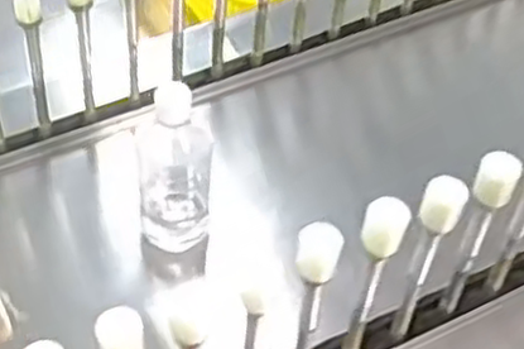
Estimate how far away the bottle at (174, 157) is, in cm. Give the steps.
Edge pixels: (174, 80), (174, 254)
Physical span ~ 14.9 cm
Span in the image = 254 - 80 = 174 px
Focal length ~ 880 px
Depth = focal length * physical span / span in the image = 880 * 14.9 / 174 = 75.4 cm
